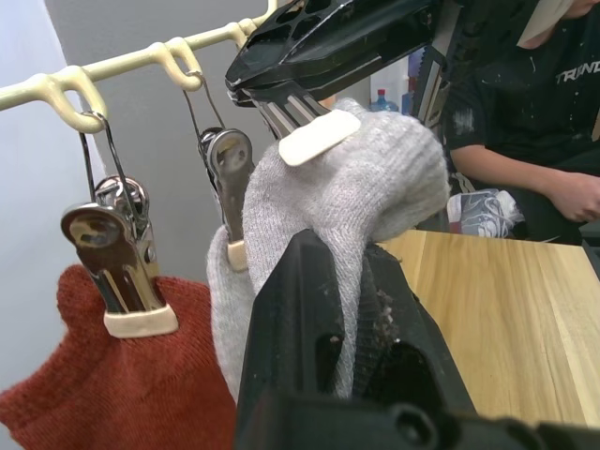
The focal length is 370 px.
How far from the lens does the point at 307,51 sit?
10.6cm

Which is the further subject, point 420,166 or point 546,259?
point 546,259

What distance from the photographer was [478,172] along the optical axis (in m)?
0.892

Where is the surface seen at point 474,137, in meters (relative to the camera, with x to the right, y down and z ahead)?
(0.427, -0.212, 0.891)

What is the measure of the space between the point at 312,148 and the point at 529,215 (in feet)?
3.073

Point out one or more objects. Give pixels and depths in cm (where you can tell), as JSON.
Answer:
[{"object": "seated person", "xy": [525, 103], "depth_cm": 86.4}, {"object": "metal clip", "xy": [314, 132], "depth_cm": 9.4}, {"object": "grey sock", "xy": [224, 309]}, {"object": "held sock", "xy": [375, 177], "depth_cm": 8.0}]

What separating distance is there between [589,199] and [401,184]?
3.005 feet

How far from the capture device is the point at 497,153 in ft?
3.023

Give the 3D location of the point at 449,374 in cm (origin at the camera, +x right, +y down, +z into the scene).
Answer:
(2.5, 2.5, 6.0)

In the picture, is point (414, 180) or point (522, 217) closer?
point (414, 180)

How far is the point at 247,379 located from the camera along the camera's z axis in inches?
2.44

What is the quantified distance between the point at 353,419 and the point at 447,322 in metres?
0.381

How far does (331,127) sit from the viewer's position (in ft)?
0.301

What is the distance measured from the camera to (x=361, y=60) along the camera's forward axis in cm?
11.0

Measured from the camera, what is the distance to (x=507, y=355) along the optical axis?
338 mm

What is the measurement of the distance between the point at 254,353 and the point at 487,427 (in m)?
0.037

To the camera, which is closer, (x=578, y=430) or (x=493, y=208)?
(x=578, y=430)

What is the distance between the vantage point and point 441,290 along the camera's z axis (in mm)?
434
